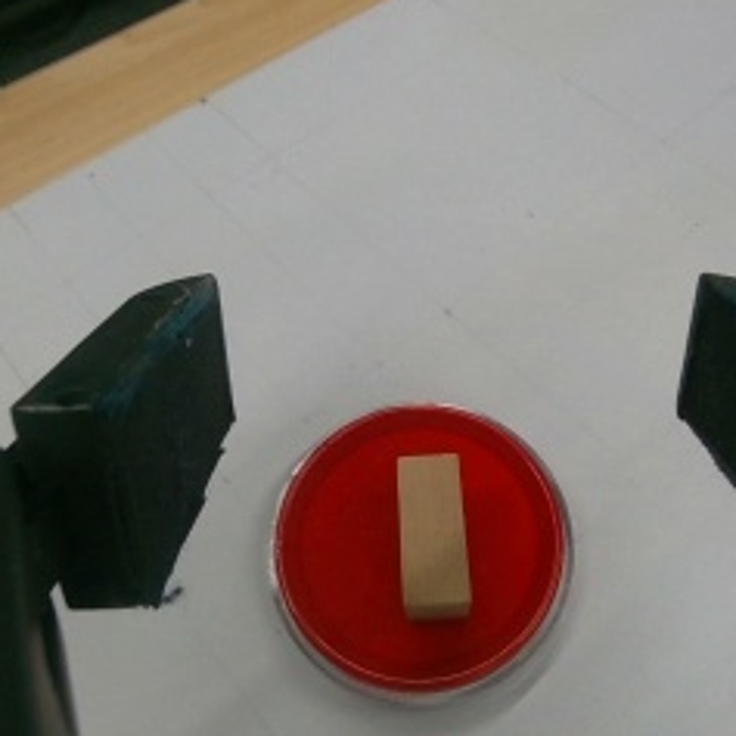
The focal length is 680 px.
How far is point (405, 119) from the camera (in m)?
0.277
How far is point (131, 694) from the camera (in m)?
0.172
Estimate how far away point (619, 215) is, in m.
0.249
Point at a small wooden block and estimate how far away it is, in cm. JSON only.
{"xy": [433, 535], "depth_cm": 15.4}
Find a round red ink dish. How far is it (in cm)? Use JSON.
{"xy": [346, 520], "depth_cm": 18.2}
